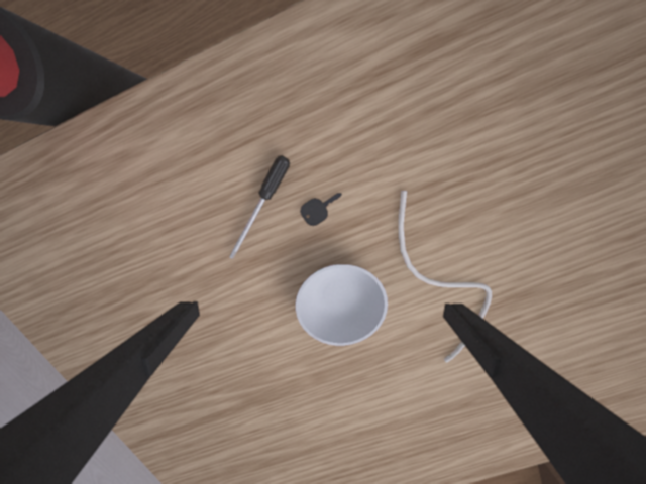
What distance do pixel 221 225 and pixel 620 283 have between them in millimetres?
475

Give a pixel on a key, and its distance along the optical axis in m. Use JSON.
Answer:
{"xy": [317, 210], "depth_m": 0.270}

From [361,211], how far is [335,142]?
7.5 centimetres

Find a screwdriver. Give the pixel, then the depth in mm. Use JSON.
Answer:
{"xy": [265, 194], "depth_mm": 253}

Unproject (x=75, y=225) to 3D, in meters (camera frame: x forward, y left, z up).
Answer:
(0.274, 0.268, 0.018)

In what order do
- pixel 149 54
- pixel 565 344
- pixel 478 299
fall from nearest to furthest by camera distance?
pixel 478 299 < pixel 565 344 < pixel 149 54

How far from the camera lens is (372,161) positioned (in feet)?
0.849

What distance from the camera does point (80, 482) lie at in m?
0.391

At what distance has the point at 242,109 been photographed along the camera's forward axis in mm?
243

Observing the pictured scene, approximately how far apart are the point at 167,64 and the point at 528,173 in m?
1.067

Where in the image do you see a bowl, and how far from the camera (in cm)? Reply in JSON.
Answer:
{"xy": [341, 305], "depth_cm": 30.4}

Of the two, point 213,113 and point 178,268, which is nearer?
point 213,113

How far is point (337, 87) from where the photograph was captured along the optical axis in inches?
9.38

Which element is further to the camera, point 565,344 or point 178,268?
point 565,344

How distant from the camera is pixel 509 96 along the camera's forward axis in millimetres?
243

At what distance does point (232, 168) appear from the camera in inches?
10.19

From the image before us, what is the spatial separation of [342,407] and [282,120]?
0.377m

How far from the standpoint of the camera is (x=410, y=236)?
283mm

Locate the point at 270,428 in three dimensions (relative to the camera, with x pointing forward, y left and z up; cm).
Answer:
(36.8, 7.7, -27.1)

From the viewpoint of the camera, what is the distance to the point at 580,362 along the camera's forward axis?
13.39 inches
